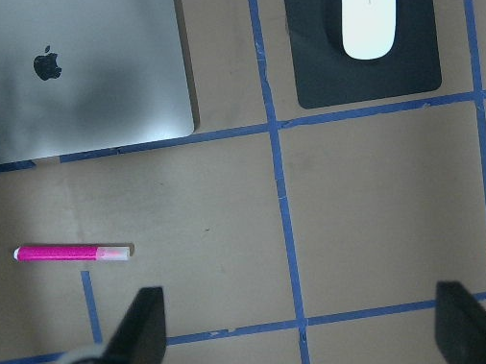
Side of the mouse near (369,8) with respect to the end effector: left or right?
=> right
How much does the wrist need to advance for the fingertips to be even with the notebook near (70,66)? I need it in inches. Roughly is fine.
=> roughly 14 in
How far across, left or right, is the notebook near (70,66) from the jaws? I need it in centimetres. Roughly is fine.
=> 23 cm to the left
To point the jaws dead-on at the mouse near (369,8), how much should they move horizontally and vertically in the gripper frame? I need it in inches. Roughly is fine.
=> 4 in to the right, then 6 in up
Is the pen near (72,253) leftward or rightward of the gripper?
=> left
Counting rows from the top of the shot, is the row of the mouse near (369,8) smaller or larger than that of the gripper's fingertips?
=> smaller
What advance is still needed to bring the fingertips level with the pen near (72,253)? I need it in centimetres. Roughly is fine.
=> roughly 34 cm
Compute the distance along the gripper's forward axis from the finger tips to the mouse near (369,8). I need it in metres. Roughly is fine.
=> roughly 0.33 m
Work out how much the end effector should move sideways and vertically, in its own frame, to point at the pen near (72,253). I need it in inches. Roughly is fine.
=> 9 in to the left, then 4 in down
